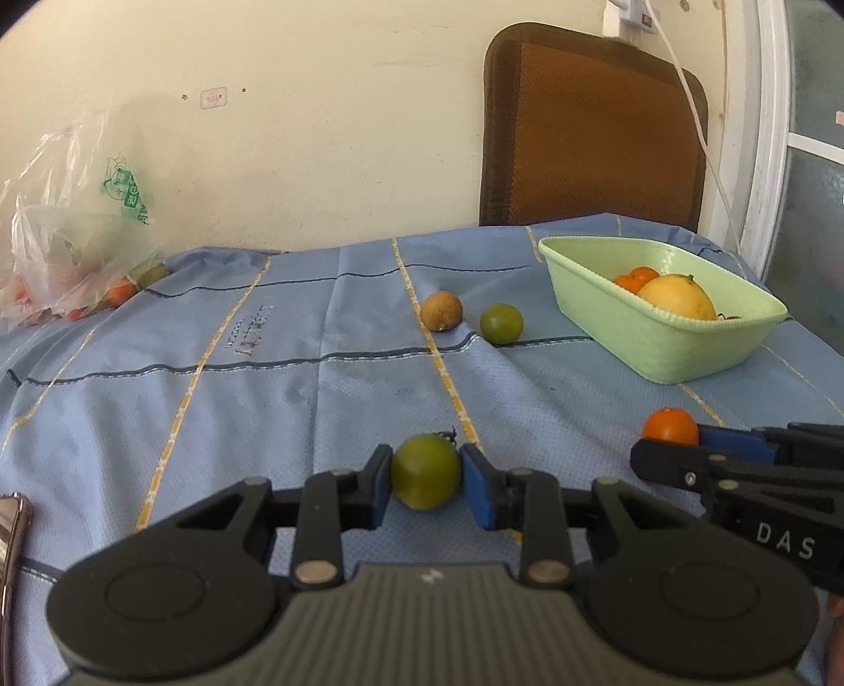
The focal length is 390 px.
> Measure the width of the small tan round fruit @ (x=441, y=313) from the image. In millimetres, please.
around 29 mm
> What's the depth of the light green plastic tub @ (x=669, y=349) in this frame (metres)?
around 0.197 m
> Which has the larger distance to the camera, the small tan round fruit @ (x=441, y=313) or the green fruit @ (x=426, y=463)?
the small tan round fruit
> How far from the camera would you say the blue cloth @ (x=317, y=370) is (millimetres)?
around 230 mm
